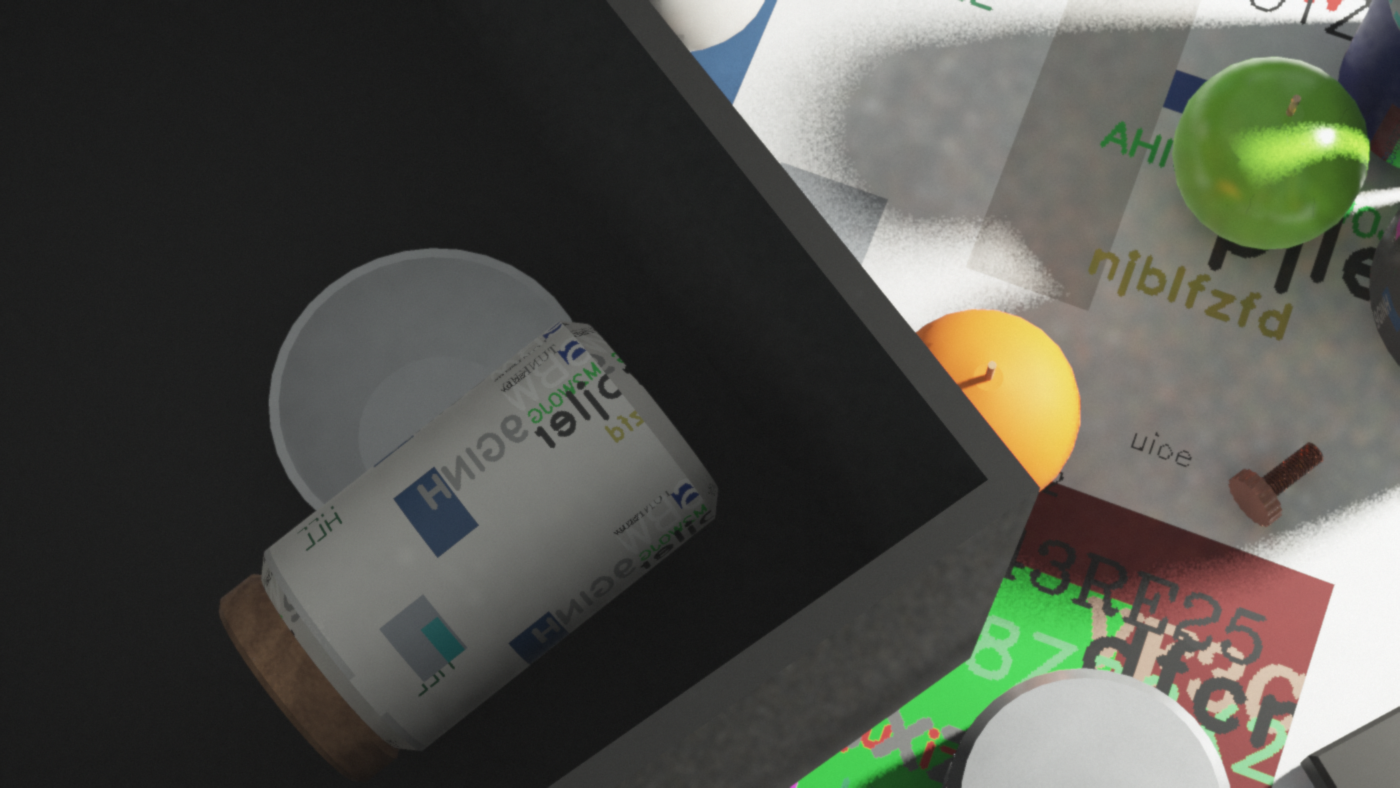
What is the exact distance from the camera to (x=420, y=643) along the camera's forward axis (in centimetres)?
68.8

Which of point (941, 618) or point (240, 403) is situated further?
point (240, 403)

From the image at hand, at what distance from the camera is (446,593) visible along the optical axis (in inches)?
27.07

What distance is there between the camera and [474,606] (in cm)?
69.0

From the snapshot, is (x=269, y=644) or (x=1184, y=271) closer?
(x=269, y=644)

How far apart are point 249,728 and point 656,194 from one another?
0.208m

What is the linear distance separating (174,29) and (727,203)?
266 mm

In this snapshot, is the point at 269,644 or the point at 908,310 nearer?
the point at 269,644

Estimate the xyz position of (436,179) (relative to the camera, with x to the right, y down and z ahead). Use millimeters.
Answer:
(-89, -72, 845)

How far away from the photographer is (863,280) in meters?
0.651

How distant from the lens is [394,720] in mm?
694

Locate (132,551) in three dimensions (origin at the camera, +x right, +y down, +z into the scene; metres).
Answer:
(-0.181, 0.050, 0.799)

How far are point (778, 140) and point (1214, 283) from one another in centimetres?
15.4

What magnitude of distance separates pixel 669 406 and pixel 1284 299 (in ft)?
0.682

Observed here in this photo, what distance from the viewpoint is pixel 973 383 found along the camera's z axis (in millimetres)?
761

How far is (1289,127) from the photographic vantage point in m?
0.792

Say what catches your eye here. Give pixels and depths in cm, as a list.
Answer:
- jar (468, 552): 68.8 cm

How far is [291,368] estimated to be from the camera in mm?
787
